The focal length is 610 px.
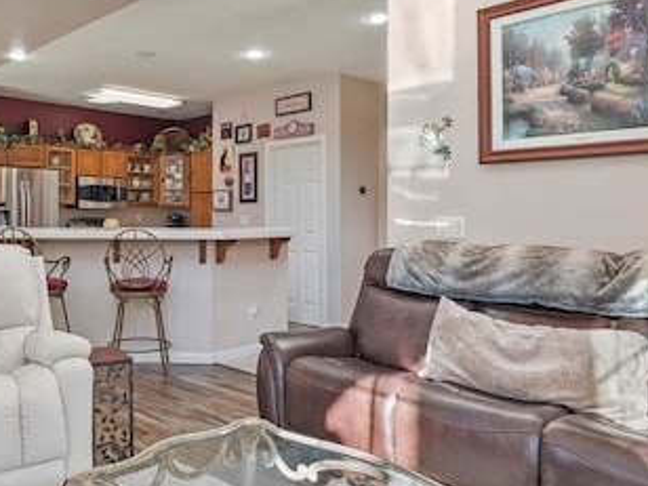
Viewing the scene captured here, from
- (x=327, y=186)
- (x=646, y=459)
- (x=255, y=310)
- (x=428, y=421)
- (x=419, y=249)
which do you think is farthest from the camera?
(x=327, y=186)

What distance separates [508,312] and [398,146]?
4.72 ft

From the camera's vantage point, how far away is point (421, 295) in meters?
3.21

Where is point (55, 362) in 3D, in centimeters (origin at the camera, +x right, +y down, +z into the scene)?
(-115, 52, 248)

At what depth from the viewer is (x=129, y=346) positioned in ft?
15.9

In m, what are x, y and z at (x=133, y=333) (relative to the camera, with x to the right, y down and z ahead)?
(-1.57, 0.75, 4.88)

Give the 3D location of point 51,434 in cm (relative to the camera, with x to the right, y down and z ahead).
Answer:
(-111, 78, 236)

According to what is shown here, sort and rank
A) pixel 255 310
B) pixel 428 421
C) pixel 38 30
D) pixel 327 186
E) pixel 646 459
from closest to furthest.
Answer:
1. pixel 646 459
2. pixel 428 421
3. pixel 38 30
4. pixel 255 310
5. pixel 327 186

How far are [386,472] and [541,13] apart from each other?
2578mm

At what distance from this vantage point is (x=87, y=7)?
3.98 metres

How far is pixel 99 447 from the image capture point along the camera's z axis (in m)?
2.81

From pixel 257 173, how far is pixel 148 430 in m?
4.35

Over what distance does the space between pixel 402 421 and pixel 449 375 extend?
0.33 m

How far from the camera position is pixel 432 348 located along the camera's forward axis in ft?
9.52

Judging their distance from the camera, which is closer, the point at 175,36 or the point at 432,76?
the point at 432,76

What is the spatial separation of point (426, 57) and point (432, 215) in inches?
37.8

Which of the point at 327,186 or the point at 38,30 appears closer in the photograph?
the point at 38,30

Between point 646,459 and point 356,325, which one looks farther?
point 356,325

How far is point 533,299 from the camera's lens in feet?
9.45

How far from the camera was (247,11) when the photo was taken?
14.6ft

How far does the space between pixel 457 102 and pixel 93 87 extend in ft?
15.5

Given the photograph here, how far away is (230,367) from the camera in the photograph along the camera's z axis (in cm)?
487

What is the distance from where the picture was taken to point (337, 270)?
21.7 feet
